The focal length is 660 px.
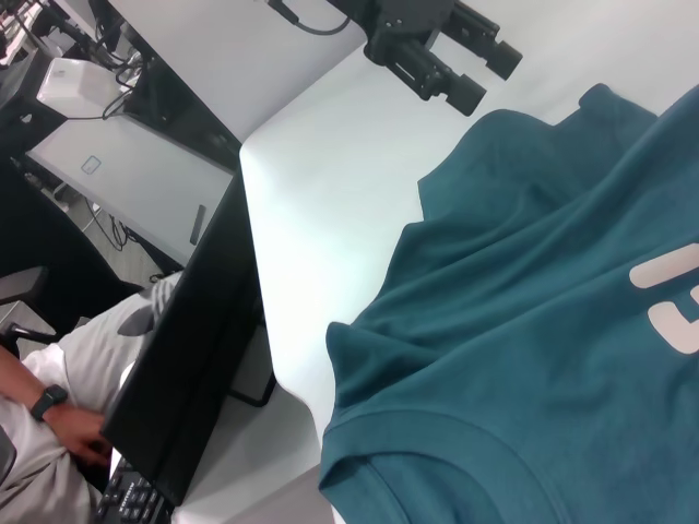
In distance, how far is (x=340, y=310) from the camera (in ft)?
1.545

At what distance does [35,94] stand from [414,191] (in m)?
1.467

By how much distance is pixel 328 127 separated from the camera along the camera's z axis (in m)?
0.659

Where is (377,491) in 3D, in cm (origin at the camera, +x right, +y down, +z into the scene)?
(1.1, 11.8, 34.6)

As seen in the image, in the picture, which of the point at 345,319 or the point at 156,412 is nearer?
the point at 345,319

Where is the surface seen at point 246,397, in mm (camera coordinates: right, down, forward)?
(-130, 158, 789)

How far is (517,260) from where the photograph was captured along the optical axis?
37.3cm

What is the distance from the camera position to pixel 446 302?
389 mm

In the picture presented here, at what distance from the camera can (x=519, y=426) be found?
0.314 meters

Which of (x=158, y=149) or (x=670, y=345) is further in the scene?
(x=158, y=149)

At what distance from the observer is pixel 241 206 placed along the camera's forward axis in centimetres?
75.1

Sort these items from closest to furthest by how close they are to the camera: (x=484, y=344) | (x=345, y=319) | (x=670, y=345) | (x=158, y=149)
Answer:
(x=670, y=345) < (x=484, y=344) < (x=345, y=319) < (x=158, y=149)

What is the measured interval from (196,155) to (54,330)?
0.556 m

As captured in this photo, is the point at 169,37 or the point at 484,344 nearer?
the point at 484,344

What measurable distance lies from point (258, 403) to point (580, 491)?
1.770 ft

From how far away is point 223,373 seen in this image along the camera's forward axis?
78.5 centimetres

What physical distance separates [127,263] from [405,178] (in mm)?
1778

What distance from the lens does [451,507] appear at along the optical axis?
314mm

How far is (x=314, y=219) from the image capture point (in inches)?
22.33

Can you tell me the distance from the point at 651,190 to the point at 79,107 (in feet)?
5.171

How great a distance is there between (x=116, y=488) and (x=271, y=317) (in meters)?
0.450

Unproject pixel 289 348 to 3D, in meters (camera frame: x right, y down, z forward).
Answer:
(-0.048, 0.061, 0.479)

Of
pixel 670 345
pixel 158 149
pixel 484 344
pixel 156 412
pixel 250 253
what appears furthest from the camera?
pixel 158 149
